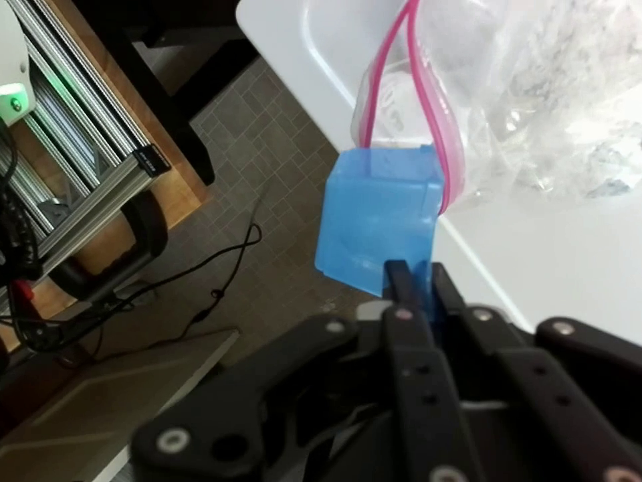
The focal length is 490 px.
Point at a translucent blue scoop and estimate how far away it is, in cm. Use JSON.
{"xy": [386, 181], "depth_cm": 17.6}
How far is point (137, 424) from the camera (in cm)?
140.3
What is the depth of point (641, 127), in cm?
31.0
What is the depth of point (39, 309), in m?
0.75
